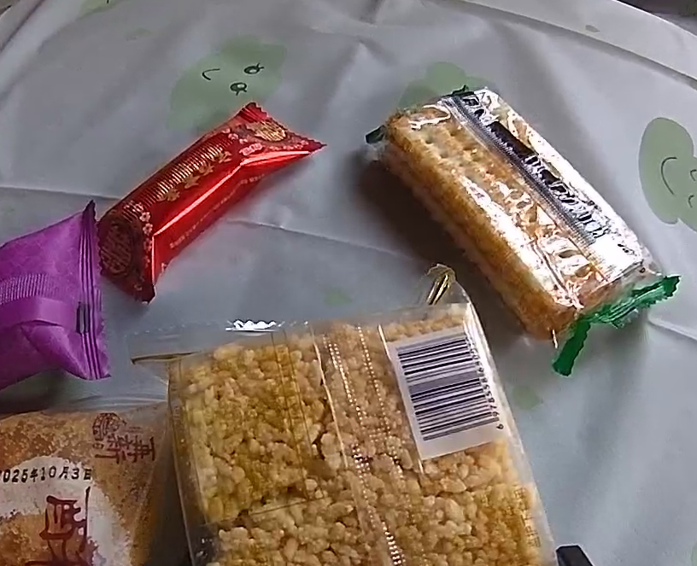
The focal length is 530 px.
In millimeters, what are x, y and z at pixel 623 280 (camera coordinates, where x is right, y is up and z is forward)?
(80, 4, 140)

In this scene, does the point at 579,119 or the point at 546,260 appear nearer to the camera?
the point at 546,260

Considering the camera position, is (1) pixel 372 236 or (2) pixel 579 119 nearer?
(1) pixel 372 236

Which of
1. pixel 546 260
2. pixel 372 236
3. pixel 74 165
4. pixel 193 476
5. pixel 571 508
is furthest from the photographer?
pixel 74 165

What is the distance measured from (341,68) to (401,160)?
0.069 meters

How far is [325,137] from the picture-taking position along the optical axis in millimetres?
188

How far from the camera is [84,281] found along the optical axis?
13.7 cm

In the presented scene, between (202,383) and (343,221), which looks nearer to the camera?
(202,383)

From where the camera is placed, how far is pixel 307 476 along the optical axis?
0.311 ft

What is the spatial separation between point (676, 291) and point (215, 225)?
0.512 ft

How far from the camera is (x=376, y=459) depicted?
97mm

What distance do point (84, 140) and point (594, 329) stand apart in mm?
202

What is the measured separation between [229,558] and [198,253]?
0.099 m

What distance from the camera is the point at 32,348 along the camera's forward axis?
0.394 ft

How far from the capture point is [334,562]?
8.6cm

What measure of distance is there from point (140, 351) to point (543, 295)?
11.4cm

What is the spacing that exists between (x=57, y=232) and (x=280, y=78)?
111 mm

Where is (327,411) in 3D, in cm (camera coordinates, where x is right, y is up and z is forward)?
(-0.4, -2.6, 10.2)

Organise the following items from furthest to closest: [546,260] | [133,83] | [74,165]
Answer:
[133,83] → [74,165] → [546,260]

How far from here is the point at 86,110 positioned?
0.665 ft

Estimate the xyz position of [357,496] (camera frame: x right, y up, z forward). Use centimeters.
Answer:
(0.1, -4.0, 9.3)

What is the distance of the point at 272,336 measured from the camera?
4.38 inches

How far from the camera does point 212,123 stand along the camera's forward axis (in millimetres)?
193
